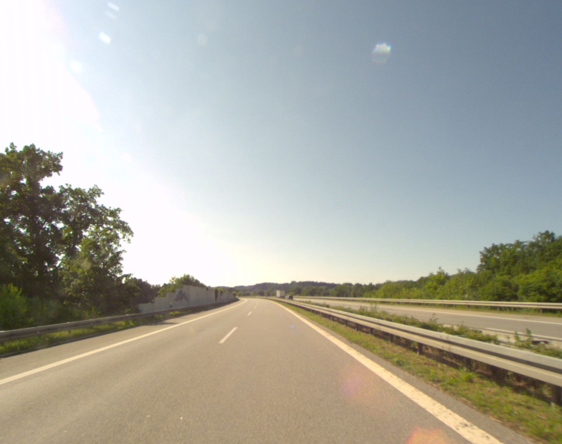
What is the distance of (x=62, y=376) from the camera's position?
748 cm

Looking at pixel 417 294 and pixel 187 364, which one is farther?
pixel 417 294

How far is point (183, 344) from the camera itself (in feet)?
39.7

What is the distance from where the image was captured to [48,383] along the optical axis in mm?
6899

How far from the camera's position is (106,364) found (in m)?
8.77

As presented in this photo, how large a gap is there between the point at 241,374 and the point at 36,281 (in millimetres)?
42657

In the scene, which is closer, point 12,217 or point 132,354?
point 132,354

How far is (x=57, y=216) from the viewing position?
46.5m

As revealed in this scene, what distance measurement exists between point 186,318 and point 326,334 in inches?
655

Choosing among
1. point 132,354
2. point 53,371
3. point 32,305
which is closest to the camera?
point 53,371

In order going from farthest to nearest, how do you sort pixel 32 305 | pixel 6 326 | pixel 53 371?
1. pixel 32 305
2. pixel 6 326
3. pixel 53 371

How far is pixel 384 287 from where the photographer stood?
63491 millimetres

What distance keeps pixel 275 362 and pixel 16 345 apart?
32.8 ft

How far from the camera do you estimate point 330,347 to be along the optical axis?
10744 mm

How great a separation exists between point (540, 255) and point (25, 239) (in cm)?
8199

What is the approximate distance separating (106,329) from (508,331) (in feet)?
60.4

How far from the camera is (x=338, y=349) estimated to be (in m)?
10.2

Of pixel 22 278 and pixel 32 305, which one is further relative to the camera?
pixel 22 278

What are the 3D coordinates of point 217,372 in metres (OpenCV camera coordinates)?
(-1.40, 3.22, 7.35)

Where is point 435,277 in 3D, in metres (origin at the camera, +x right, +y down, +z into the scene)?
(19.48, 7.21, 47.08)

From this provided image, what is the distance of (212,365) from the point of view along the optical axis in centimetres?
820

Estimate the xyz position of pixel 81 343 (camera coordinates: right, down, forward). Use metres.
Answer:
(-8.00, 4.77, 13.61)

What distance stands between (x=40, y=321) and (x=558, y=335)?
22697 mm
